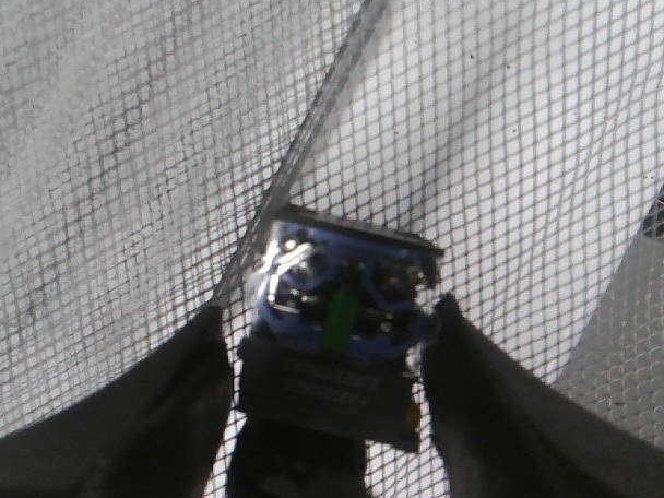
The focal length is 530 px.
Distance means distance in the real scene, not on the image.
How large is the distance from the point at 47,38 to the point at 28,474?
7.95 inches

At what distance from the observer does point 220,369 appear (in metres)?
0.11

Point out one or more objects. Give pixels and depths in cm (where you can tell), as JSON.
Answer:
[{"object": "rack mesh", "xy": [474, 117]}, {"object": "button", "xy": [348, 303], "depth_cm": 10.2}]

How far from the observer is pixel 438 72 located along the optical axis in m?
0.21

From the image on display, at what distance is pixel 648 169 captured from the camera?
0.21 m

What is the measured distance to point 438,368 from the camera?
10.9 centimetres

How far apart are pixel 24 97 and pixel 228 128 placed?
82 millimetres

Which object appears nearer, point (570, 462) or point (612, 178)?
point (570, 462)

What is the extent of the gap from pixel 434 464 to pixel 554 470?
6.60 inches

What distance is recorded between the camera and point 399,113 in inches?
8.38

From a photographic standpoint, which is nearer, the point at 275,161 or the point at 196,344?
the point at 196,344

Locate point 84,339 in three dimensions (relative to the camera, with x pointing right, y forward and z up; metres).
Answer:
(-0.103, 0.226, -0.037)

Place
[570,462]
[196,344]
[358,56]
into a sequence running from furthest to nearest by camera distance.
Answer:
[358,56] > [196,344] > [570,462]

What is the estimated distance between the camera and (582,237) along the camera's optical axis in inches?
8.43

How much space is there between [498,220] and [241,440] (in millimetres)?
142

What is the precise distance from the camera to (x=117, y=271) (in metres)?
0.22

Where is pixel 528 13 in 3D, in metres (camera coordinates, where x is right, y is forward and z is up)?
(0.077, 0.208, 0.092)

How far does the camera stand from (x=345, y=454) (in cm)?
11.0
